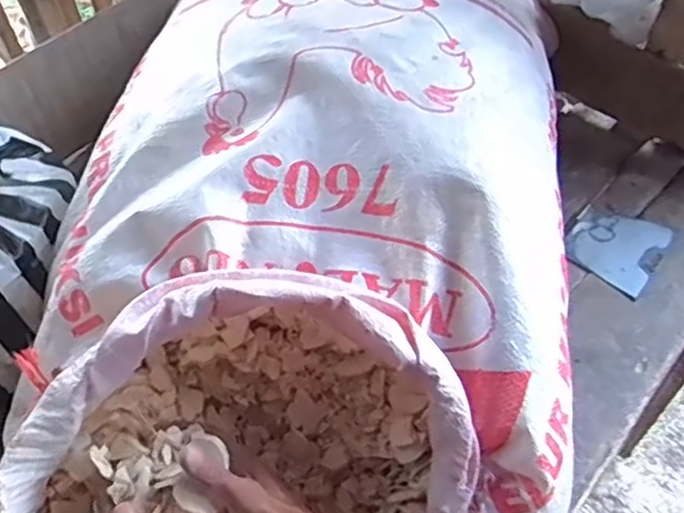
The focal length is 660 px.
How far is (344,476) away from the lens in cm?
57.2

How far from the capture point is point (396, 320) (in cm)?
48.7

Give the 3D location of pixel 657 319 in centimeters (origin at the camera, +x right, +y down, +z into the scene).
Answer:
(33.4, 6.7, 71.0)

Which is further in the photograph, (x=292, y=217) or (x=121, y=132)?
(x=121, y=132)

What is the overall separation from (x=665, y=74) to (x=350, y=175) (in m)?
0.494

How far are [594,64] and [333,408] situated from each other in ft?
1.975

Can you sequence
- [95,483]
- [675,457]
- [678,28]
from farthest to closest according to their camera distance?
[675,457], [678,28], [95,483]

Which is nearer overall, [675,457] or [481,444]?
[481,444]

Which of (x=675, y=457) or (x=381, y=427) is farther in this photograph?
(x=675, y=457)

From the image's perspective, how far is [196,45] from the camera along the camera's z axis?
66.1cm

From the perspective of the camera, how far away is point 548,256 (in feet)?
1.805

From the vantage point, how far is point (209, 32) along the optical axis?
0.671 metres

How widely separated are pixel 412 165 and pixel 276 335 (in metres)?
0.198

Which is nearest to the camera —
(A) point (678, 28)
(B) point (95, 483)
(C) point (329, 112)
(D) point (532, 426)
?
(D) point (532, 426)

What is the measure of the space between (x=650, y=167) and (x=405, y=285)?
0.501m

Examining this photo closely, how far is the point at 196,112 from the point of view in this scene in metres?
0.606

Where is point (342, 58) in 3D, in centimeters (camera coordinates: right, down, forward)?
(0.0, -18.0, 60.3)

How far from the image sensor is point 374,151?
1.867 feet

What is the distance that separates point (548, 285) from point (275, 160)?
0.252 metres

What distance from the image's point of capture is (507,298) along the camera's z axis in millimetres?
502

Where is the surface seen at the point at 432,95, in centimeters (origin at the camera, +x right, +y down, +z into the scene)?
(8.0, -14.2, 58.7)

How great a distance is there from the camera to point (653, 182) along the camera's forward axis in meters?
0.847

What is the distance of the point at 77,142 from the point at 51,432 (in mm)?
512
